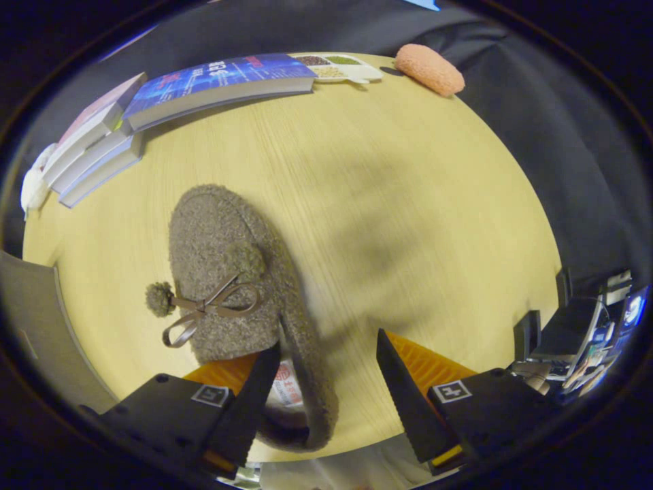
line length pixel x=483, y=307 to pixel x=347, y=301 (inches): 7
camera range to pixel x=502, y=152 (inches): 13
pixel x=360, y=309 z distance from camera (inches): 8
nearest pick (pixel x=430, y=300, pixel x=494, y=197): pixel x=430, y=300
depth to pixel x=483, y=307 (inches): 9
distance camera to pixel x=373, y=318 (inches): 8
measured depth of pixel x=347, y=301 (inches): 8
true distance pixel x=430, y=300 to pixel x=502, y=152 (inches): 17
